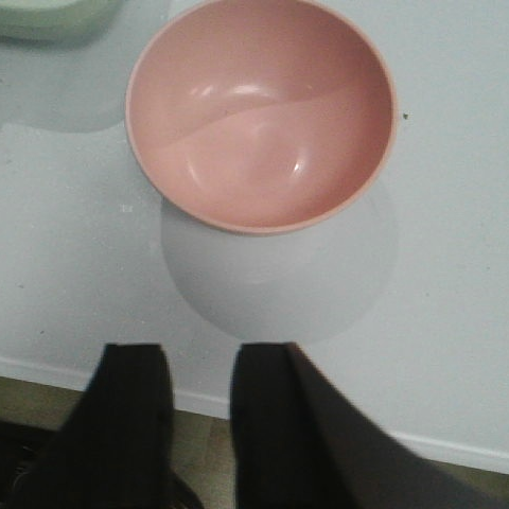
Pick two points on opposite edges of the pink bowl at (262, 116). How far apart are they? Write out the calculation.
Actual size: about 14.0 cm
Opposite edges: (126, 116), (396, 116)
Size in the image = 396 - 126 = 270 px
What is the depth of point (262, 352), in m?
0.105
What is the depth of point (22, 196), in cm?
31.7
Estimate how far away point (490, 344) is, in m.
0.283
